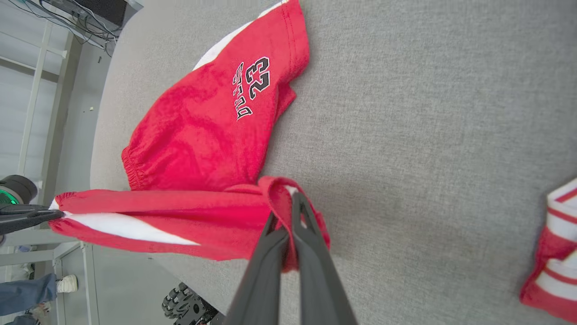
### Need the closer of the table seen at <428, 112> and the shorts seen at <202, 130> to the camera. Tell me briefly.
Should be the table.

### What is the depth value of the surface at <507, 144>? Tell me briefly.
Its depth is about 132mm.

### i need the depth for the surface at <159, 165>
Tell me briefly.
It's 296mm away.

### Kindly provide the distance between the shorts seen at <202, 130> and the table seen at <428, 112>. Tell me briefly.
Around 234mm.

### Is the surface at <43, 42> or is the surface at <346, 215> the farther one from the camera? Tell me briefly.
That's the surface at <43, 42>.

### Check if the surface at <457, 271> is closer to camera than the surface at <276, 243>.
no

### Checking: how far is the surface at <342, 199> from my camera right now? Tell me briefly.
Estimated at 186mm.

